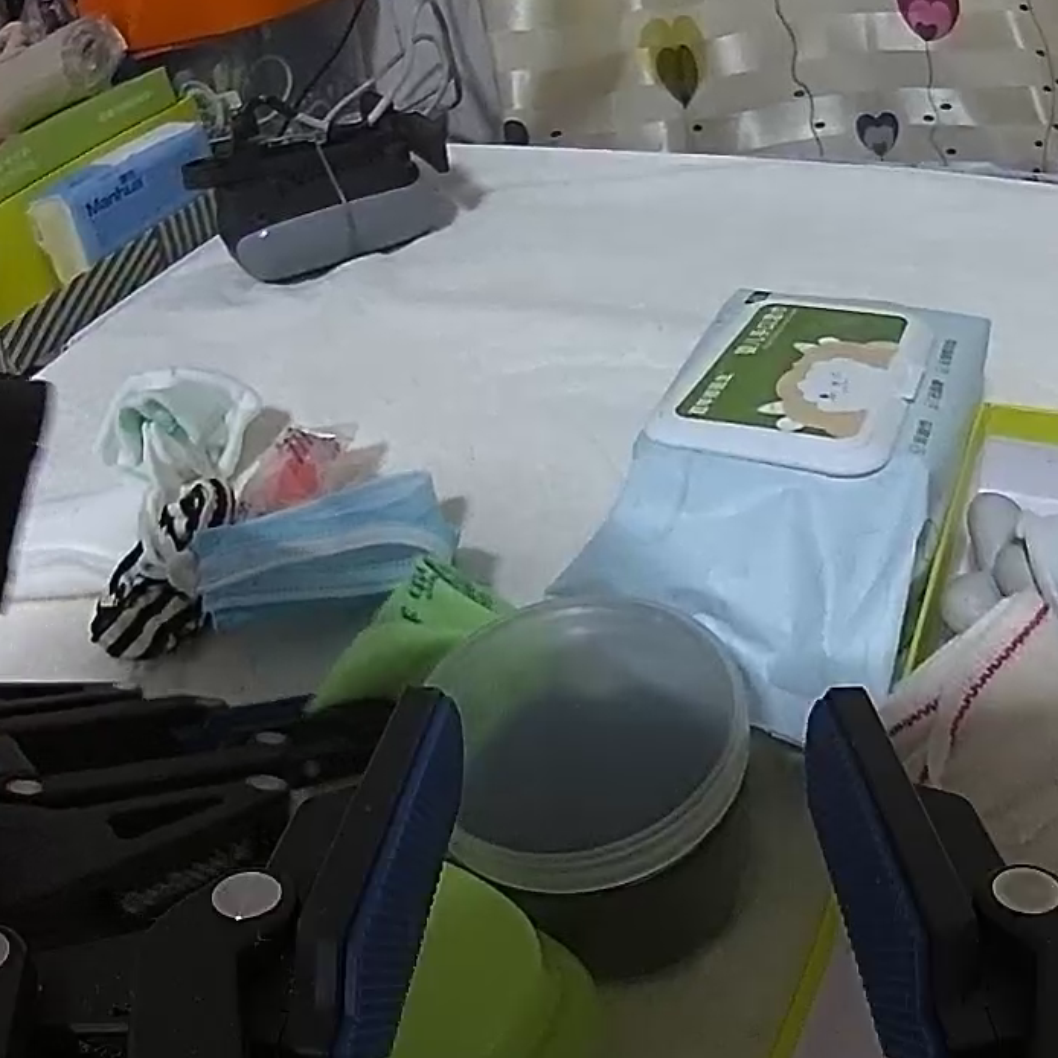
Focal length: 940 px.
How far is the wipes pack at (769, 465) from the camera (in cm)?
23.8
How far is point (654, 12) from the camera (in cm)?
66.4
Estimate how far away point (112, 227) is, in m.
0.584
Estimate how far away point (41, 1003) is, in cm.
6.2
